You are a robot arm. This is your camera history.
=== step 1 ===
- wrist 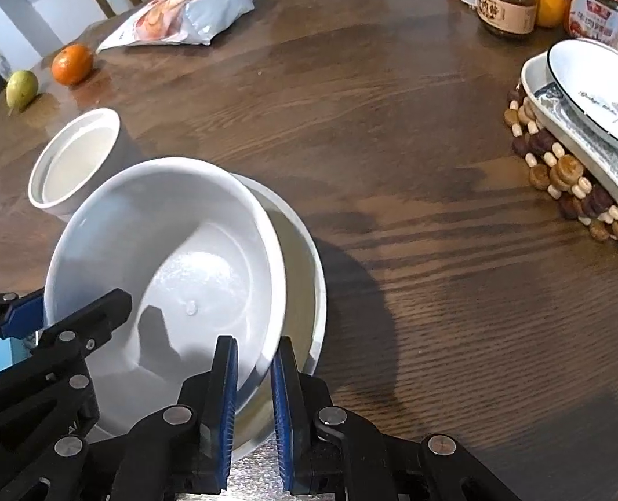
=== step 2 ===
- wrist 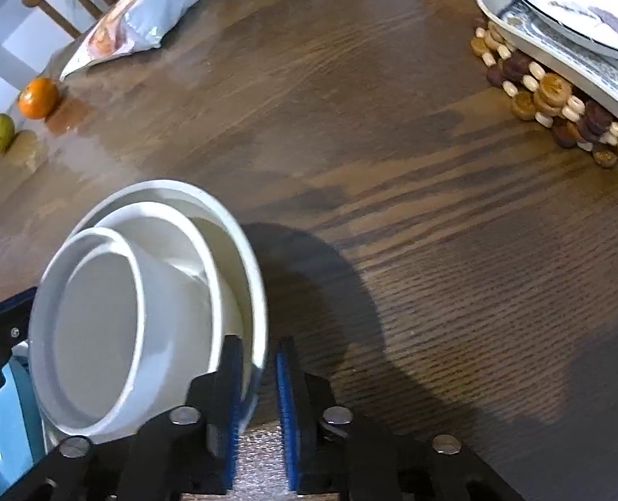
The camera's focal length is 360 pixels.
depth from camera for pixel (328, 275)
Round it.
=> 17 centimeters.
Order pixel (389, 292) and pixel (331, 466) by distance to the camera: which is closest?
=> Pixel (331, 466).
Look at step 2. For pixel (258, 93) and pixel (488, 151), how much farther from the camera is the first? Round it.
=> 6 centimeters.
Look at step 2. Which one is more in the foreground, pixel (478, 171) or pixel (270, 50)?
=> Pixel (478, 171).
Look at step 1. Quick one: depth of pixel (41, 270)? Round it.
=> 23 centimeters.
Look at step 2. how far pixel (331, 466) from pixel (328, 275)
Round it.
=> 11 centimeters.
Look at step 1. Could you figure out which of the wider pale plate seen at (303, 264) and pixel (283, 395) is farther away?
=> The wider pale plate seen at (303, 264).
